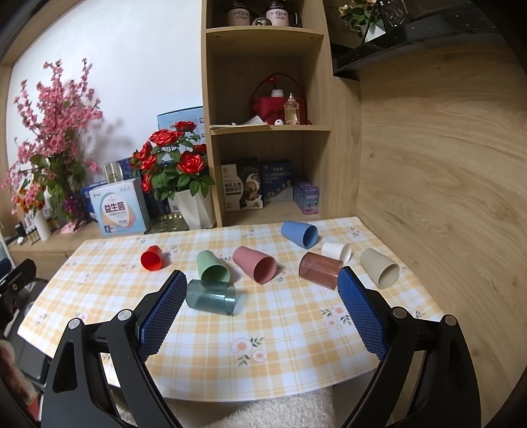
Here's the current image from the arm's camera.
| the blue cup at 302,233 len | 119 millimeters |
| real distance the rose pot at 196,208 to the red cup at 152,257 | 254 millimeters |
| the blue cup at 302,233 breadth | 66 millimeters |
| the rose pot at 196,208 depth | 728 millimeters |
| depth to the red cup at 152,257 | 550 millimeters |
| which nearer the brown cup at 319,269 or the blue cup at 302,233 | the brown cup |
